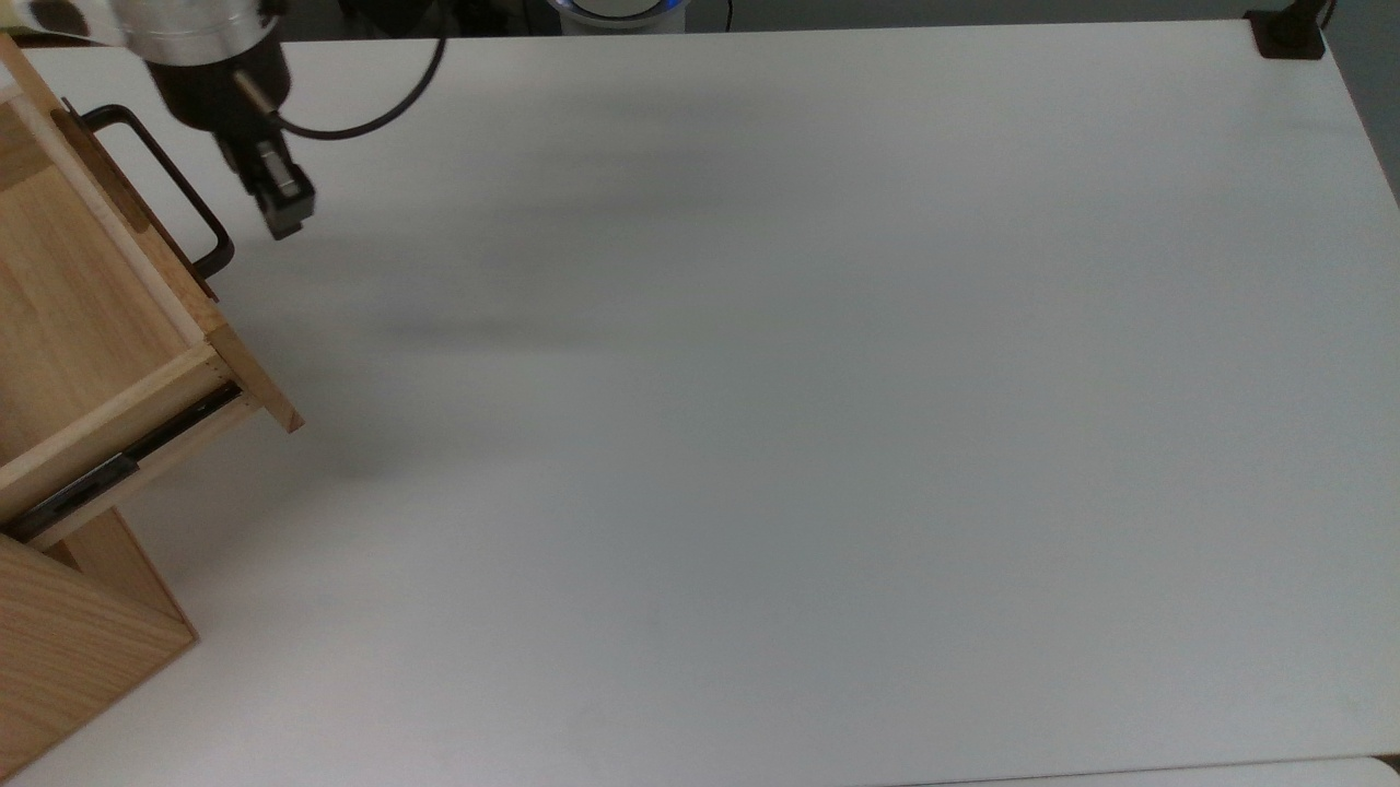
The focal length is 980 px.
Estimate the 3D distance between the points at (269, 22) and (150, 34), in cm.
6.2
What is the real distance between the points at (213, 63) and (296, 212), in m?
0.15
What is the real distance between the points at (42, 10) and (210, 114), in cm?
9.1
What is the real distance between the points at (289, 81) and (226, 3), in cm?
8.6
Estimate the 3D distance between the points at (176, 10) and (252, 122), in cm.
8.9
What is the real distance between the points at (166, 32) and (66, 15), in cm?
6.0
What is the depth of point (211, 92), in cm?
55.1
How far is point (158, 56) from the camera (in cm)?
52.0
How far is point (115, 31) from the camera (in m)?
0.51
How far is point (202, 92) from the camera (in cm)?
54.9
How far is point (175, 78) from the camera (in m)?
0.54
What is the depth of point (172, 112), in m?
0.57
